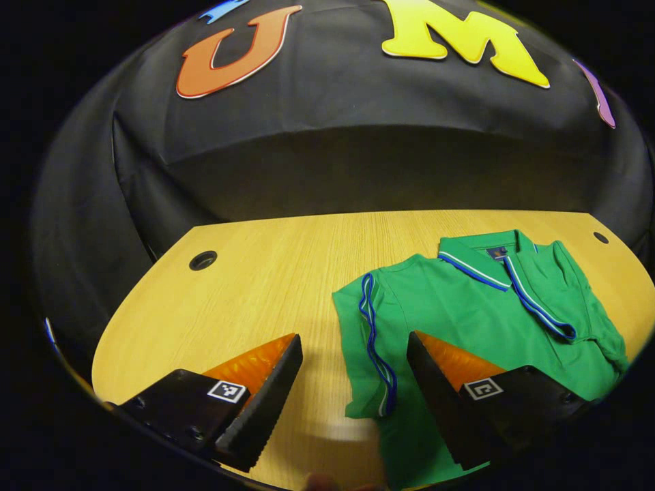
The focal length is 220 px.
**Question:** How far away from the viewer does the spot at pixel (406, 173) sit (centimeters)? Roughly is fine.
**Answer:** Estimated at 31 centimeters.

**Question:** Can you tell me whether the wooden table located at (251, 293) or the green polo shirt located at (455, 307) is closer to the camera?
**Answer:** The green polo shirt, it seems.

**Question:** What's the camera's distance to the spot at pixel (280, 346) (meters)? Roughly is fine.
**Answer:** Maybe 0.13 meters.

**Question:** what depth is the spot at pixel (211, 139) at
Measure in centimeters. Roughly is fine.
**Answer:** It's 30 centimeters away.

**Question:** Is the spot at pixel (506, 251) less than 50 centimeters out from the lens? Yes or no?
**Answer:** yes

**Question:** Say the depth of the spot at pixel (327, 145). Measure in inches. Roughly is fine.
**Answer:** 12 inches from the camera.

